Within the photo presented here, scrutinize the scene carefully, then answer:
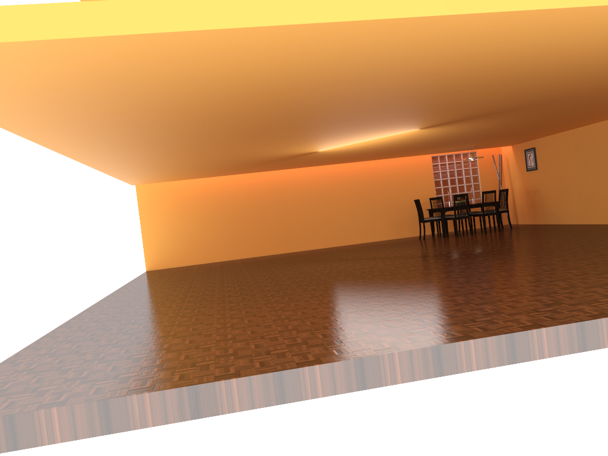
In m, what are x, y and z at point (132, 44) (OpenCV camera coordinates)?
(-0.86, -0.92, 2.65)

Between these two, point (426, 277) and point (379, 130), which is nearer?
point (426, 277)

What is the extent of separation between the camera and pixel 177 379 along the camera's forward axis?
2.71 m

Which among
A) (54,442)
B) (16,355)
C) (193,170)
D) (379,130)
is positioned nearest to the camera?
(54,442)

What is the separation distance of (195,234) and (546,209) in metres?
7.09

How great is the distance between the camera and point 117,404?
8.25ft

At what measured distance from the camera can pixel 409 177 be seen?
11.5 m

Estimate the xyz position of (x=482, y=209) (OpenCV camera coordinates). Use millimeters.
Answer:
(3415, -358, 10079)

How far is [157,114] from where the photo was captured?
169 inches

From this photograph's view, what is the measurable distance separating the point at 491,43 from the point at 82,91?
2.64m

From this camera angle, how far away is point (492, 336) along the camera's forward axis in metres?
2.81

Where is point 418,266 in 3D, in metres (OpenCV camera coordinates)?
(1.34, 0.45, 6.16)

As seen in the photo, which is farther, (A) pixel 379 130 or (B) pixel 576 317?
(A) pixel 379 130

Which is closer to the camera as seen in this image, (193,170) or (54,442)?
(54,442)

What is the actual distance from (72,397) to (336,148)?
6.04 m

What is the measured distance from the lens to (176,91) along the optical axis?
11.9 feet

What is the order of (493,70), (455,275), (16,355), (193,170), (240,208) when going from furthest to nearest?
(240,208) → (193,170) → (455,275) → (493,70) → (16,355)

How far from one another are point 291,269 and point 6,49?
17.9 feet

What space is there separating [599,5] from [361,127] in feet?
11.5

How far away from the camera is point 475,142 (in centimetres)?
966

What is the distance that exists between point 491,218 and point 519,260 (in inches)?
255

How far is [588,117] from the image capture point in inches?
312

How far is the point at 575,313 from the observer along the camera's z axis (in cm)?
310
